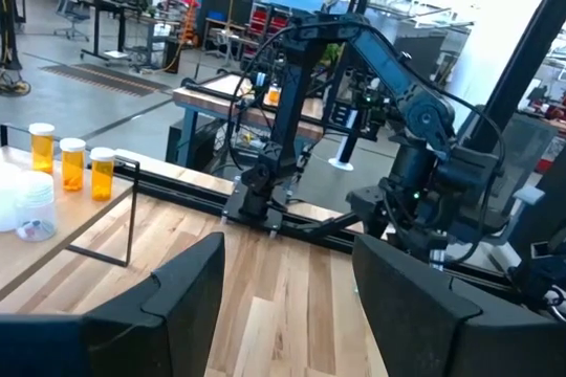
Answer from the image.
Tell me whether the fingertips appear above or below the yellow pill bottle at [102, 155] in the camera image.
Below
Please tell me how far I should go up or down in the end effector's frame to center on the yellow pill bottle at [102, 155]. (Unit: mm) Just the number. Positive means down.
41
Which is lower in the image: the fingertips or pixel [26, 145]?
The fingertips
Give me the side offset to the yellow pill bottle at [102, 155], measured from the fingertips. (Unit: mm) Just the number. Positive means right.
-202
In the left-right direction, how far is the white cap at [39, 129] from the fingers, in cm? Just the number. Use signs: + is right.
-29.2
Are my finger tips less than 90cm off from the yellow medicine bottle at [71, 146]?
Yep
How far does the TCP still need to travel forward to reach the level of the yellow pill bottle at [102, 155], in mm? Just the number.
292
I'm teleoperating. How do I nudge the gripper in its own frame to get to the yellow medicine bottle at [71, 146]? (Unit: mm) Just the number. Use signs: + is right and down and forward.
(-239, 31, 296)
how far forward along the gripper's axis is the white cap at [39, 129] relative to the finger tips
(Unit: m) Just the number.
0.323
